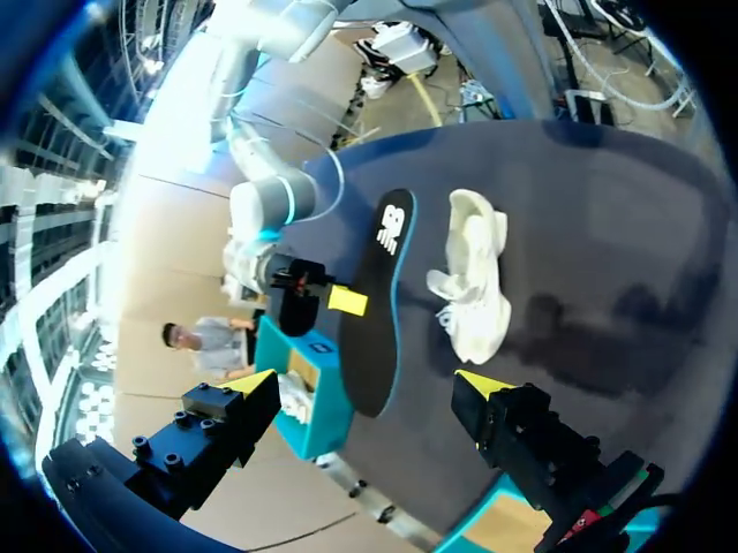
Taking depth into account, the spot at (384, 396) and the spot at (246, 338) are 1.90 m apart.
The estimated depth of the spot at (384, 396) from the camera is 0.23 m.
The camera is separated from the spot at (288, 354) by 0.84 m.
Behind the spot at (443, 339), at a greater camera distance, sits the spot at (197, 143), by 0.77 m.
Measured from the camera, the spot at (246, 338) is 1.80 m away.
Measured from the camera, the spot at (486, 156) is 0.43 m away.
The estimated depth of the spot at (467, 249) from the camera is 0.41 m.
